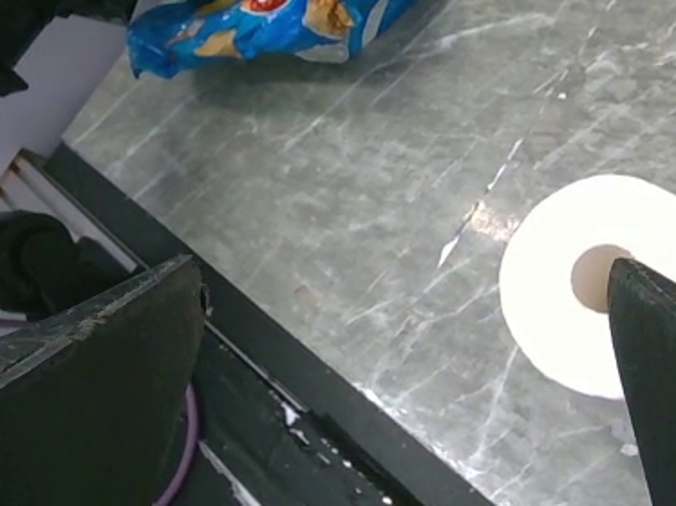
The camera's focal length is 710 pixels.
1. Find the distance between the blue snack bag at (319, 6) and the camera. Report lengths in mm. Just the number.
513
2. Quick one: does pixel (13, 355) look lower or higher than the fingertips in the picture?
lower
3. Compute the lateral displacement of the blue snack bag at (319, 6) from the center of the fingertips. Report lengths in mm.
left 76
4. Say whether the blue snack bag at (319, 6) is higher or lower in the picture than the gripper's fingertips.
higher
